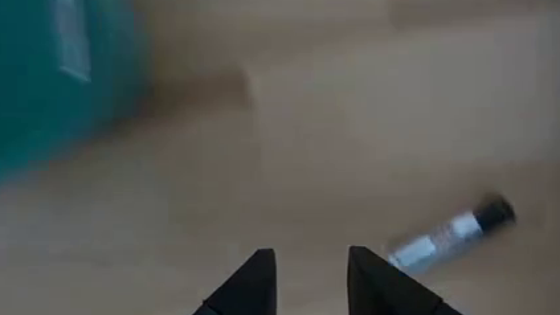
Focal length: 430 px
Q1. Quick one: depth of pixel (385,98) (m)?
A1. I'd estimate 0.151 m.

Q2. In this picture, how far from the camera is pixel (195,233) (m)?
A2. Looks like 0.157 m.

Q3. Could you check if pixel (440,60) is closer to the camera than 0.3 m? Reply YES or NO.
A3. YES.

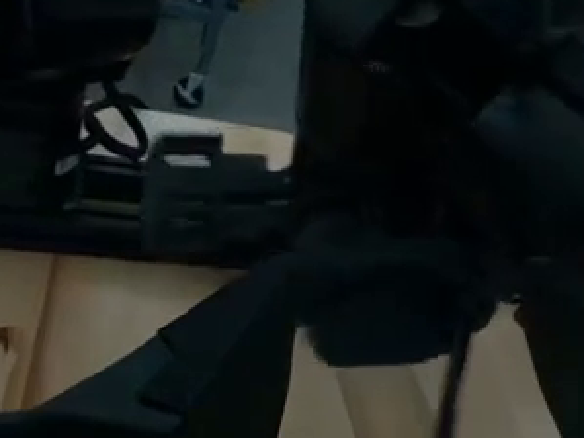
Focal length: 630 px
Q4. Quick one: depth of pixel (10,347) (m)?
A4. I'd estimate 0.290 m.

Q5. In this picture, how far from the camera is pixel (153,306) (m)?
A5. Looks like 0.333 m.

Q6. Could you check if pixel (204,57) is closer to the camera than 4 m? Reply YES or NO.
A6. YES.

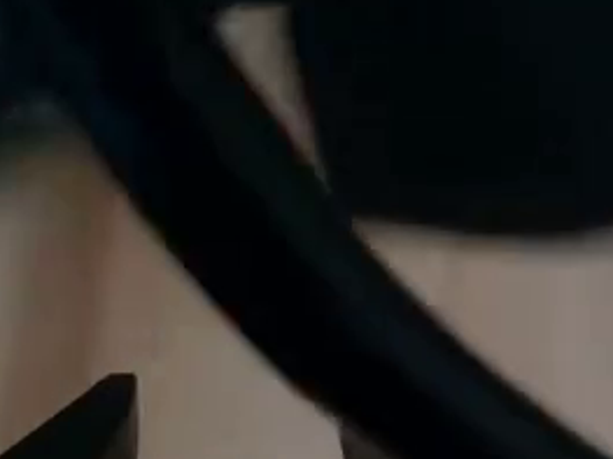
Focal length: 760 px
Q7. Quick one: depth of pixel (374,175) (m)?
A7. I'd estimate 0.080 m.

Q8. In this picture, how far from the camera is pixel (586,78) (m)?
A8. Looks like 0.074 m.

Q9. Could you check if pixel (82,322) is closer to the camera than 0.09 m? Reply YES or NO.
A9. NO.

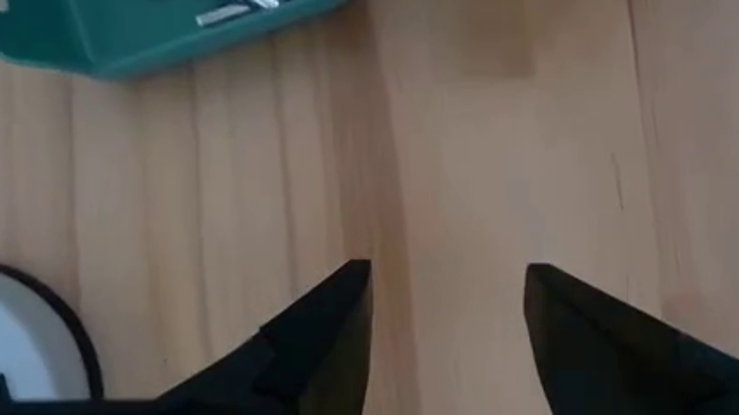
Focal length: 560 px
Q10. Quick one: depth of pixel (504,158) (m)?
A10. I'd estimate 0.246 m.

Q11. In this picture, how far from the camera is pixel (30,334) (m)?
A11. Looks like 0.223 m.

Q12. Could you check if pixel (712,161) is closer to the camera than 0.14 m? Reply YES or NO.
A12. NO.

